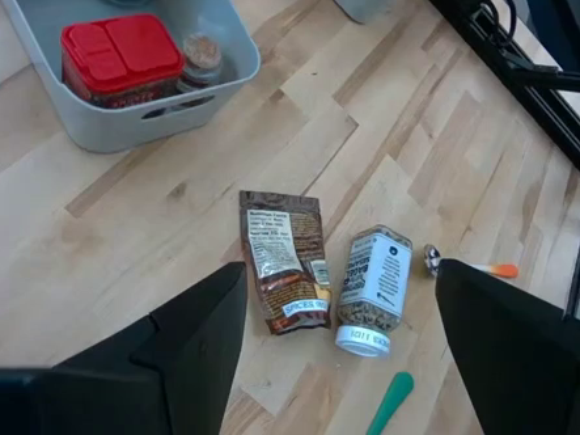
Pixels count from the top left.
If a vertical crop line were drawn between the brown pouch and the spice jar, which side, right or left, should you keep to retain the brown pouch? left
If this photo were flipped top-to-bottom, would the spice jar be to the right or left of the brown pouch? right
